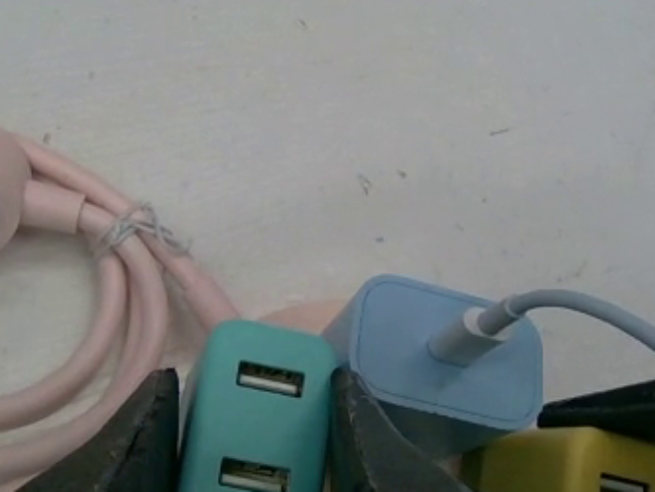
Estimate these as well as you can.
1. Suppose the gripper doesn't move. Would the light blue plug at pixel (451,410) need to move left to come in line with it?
yes
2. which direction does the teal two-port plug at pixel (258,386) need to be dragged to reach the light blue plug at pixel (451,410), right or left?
right
